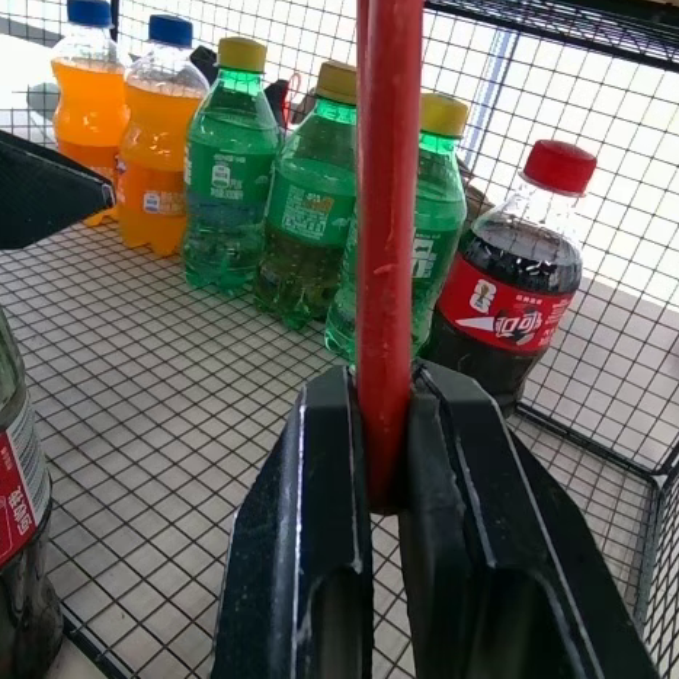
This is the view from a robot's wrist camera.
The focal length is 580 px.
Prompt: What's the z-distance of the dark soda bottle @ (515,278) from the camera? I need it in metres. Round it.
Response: 0.27 metres.

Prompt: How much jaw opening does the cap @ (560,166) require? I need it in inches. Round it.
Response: 1 inch.

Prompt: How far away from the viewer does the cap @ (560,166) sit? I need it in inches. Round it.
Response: 10 inches.

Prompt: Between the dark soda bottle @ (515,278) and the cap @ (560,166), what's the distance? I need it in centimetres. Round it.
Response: 5 centimetres.

